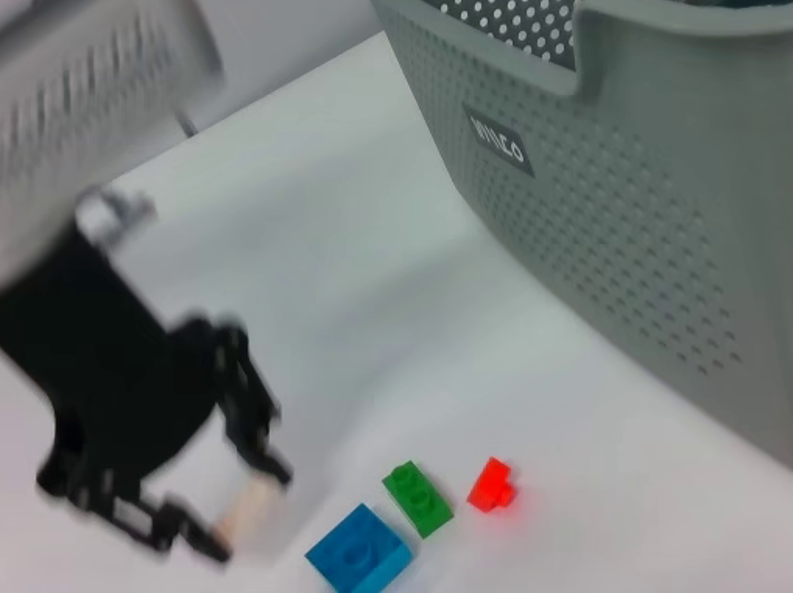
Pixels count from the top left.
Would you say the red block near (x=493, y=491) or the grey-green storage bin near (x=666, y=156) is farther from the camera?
The red block.
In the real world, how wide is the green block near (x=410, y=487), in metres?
Approximately 0.015 metres.
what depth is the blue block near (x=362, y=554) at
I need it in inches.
Approximately 14.8 inches.
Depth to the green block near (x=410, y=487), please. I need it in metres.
Approximately 0.392 metres.
